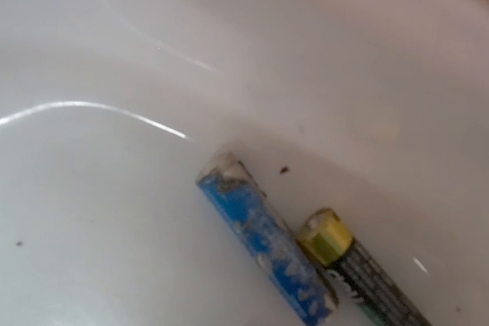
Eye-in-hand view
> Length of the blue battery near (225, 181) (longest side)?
about 42 mm
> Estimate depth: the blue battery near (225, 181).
about 78 mm
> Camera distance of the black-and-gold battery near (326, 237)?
about 84 mm
